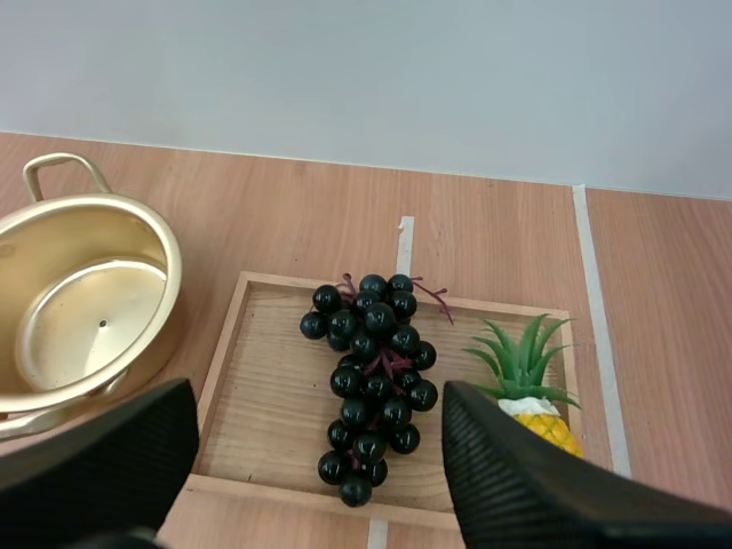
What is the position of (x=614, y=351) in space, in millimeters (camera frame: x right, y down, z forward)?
(194, 57, 348)

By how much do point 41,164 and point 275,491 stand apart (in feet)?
0.963

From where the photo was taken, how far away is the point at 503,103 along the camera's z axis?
0.364m

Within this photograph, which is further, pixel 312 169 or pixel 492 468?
pixel 312 169

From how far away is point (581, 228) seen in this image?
407mm

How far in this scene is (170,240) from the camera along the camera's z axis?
12.30 inches

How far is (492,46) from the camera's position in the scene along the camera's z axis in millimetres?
323

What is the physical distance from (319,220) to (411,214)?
8.5 centimetres

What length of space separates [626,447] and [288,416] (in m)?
0.241

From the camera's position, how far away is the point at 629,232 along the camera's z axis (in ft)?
1.328

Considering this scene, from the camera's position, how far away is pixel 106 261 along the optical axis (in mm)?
373

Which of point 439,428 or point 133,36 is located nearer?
point 439,428

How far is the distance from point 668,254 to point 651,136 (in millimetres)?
105

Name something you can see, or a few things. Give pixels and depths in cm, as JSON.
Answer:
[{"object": "tray", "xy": [269, 390], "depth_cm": 32.4}, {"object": "open pot", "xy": [85, 309], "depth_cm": 35.4}, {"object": "grapes", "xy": [372, 371], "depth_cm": 29.8}]

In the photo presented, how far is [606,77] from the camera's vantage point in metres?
0.333

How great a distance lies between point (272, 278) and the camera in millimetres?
354

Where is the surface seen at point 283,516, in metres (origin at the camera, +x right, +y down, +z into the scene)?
(-0.057, 0.157, 0.291)
